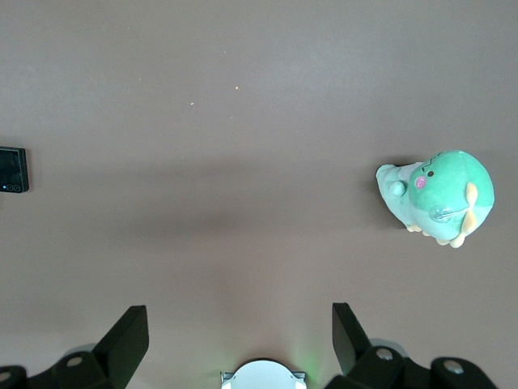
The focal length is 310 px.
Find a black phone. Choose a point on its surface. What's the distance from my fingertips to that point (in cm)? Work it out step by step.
Where the fingertips would meet: at (240, 309), depth ≈ 16.4 cm
Black phone: at (13, 160), depth ≈ 56.4 cm
Forward = object depth - fingertip depth = 56.4 - 16.4 = 40.0 cm
Right of the fingertips ≈ -44.0 cm
Down from the fingertips ≈ -12.5 cm
Total distance = sqrt(forward^2 + right^2 + down^2) = sqrt(40.0^2 + (-44.0)^2 + (-12.5)^2) = 60.8 cm
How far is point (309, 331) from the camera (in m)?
0.66
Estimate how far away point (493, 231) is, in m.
0.59
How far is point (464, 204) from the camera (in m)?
0.39
